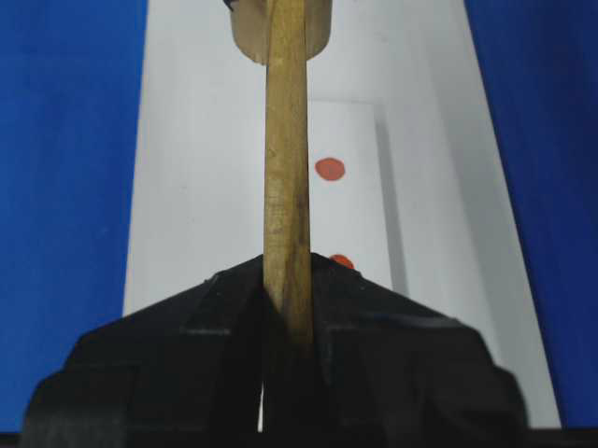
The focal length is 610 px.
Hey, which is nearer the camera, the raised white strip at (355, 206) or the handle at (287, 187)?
handle
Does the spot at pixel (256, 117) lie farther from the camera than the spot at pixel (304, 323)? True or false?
true
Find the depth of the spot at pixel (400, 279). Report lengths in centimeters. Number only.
34.1
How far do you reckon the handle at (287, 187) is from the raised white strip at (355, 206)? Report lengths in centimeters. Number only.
21.1
